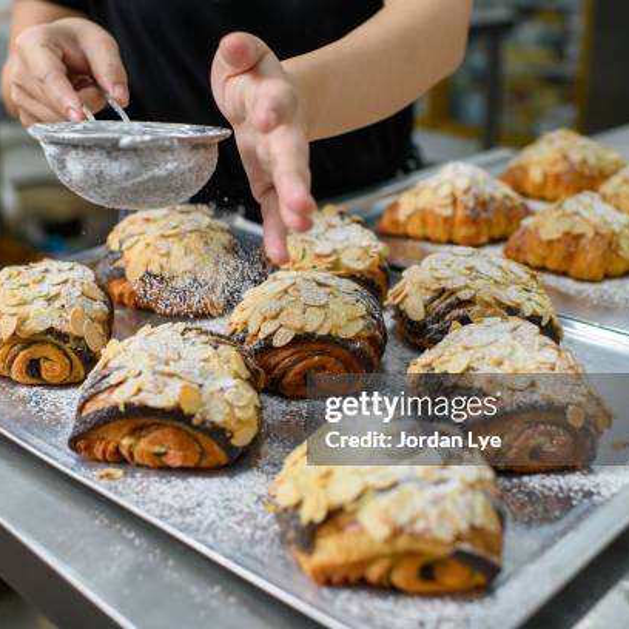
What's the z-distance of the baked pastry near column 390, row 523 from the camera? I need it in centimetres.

Approximately 63.3 cm.

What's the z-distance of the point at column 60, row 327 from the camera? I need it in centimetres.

Approximately 84.9 cm.

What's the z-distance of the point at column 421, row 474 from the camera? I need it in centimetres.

Approximately 65.1 cm.

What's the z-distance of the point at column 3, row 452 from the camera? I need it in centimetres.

Approximately 77.7 cm.

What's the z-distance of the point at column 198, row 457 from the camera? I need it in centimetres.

Approximately 73.8 cm.

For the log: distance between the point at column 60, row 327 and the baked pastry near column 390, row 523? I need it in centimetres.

Estimated: 29.2 cm.

